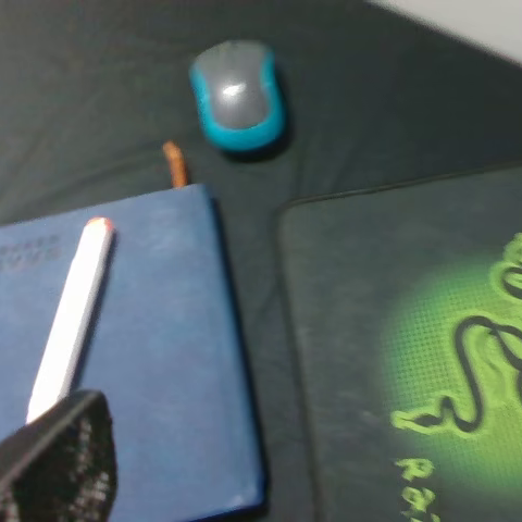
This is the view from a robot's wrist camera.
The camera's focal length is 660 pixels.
For alignment with the mouse, the direction of travel is left.
In the gripper's forward direction, the gap from the tips to the mouse measures 372 mm.
From the hand camera's perspective, the mouse is offset from the gripper centerline by 2 mm up.
